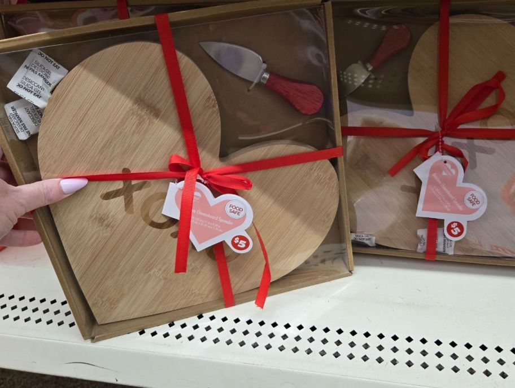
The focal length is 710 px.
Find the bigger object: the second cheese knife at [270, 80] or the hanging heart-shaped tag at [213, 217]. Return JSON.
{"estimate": "second cheese knife"}
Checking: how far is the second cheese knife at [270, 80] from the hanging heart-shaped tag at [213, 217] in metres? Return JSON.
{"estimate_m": 0.128}
